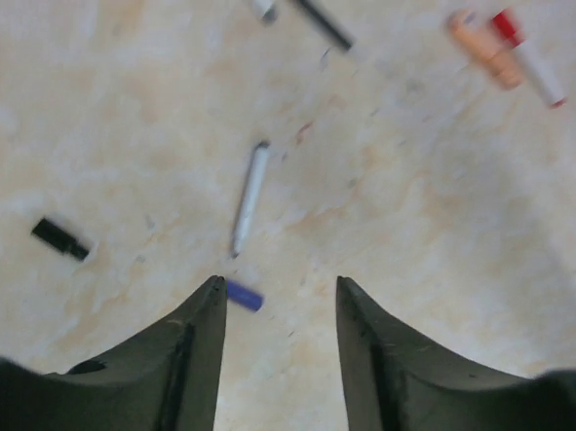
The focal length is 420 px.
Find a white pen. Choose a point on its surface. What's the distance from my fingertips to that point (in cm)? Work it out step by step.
Where the fingertips would meet: at (280, 288), depth ≈ 14.9 cm
White pen: at (260, 153), depth ≈ 30.1 cm
Ahead = object depth − fingertip depth = 30.1 − 14.9 = 15.2 cm
Right of the fingertips ≈ -1.4 cm
Down from the fingertips ≈ -7.7 cm
Straight-line distance = √(ahead² + right² + down²) = √(15.2² + (-1.4)² + (-7.7)²) = 17.1 cm
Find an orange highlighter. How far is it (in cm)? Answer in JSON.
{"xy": [473, 34], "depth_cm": 36.5}
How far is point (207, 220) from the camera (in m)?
0.293
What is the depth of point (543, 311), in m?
0.376
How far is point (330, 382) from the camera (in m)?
0.310
